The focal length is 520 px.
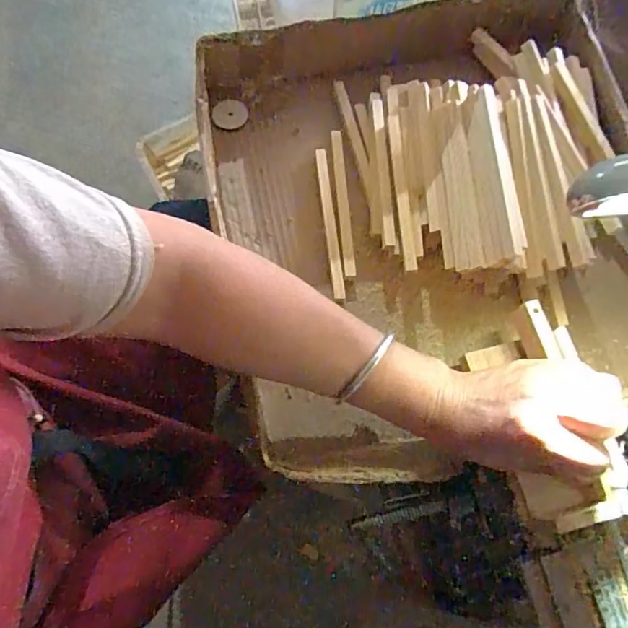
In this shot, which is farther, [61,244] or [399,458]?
[399,458]

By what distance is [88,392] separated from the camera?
50.0cm

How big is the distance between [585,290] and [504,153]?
0.15 meters

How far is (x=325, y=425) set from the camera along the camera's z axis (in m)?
0.45

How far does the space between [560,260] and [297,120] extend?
296 millimetres

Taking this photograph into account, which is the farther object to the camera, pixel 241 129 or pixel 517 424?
pixel 241 129

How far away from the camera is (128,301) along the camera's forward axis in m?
0.30

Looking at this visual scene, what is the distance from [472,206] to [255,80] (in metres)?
0.26

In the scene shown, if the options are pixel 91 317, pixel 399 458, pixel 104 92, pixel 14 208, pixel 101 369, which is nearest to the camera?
pixel 14 208

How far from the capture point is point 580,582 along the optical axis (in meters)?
0.44

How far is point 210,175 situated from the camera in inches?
18.66

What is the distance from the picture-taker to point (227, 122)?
1.769 ft

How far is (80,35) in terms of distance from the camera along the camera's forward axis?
4.603 ft

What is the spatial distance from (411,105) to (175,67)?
1033 millimetres

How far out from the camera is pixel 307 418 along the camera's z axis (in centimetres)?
45.4

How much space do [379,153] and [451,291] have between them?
154mm

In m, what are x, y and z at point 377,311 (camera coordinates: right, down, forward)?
(0.059, -0.001, 0.488)

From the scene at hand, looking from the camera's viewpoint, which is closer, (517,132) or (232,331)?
(232,331)

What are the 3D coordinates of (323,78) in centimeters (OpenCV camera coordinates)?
(1.0, -25.3, 56.9)

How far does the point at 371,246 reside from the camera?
19.71 inches

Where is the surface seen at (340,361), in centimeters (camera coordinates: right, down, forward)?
(1.8, 3.4, 36.8)

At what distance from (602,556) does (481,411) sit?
0.656 ft

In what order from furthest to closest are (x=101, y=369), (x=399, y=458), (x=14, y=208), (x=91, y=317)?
1. (x=101, y=369)
2. (x=399, y=458)
3. (x=91, y=317)
4. (x=14, y=208)
